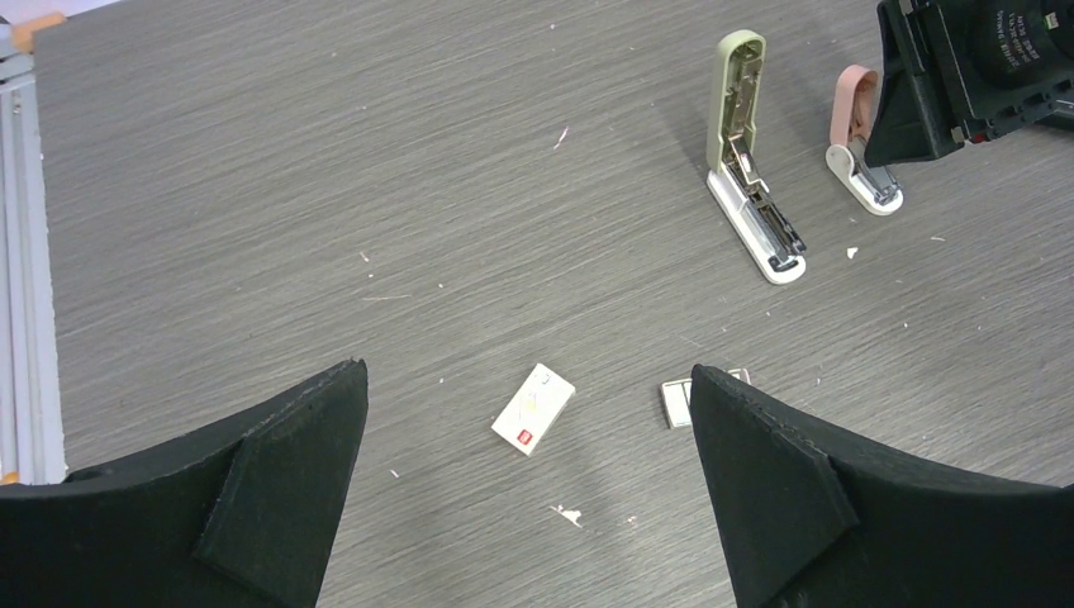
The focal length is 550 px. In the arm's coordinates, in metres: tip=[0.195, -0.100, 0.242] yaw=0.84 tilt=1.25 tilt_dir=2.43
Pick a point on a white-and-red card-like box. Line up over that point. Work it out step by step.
White-and-red card-like box: at (527, 417)
Going straight down, the gripper lands at: (552, 463)
Gap right in the picture: about -0.016 m
Gap up in the picture: about 0.027 m
Picture right, in the arm's axes = (cos(yaw), sin(yaw)) = (cos(0.84), sin(0.84)) = (0.667, 0.745)
Picture up, in the arm's axes = (-sin(yaw), cos(yaw)) = (-0.745, 0.667)
Move = gap right * picture right + gap up * picture up = -0.016 * (0.667, 0.745) + 0.027 * (-0.745, 0.667) = (-0.031, 0.006) m
Target = tip + move = (0.195, -0.100) + (-0.031, 0.006) = (0.164, -0.094) m
Length of the move = sqrt((-0.031)^2 + 0.006^2) = 0.032 m
Lined up to begin with (within 0.02 m)? 0.032 >= 0.02, so no
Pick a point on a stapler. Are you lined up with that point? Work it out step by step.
Stapler: at (773, 243)
Going straight down, the gripper lands at: (552, 463)
Gap right in the picture: about 0.160 m
Gap up in the picture: about 0.149 m
Picture right, in the arm's axes = (cos(yaw), sin(yaw)) = (cos(0.84), sin(0.84)) = (0.667, 0.745)
Picture up, in the arm's axes = (-sin(yaw), cos(yaw)) = (-0.745, 0.667)
Move = gap right * picture right + gap up * picture up = 0.160 * (0.667, 0.745) + 0.149 * (-0.745, 0.667) = (-0.004, 0.219) m
Target = tip + move = (0.195, -0.100) + (-0.004, 0.219) = (0.191, 0.119) m
Length of the move = sqrt((-0.004)^2 + 0.219^2) = 0.219 m
Lined up (within 0.02 m)? 0.219 >= 0.02, so no
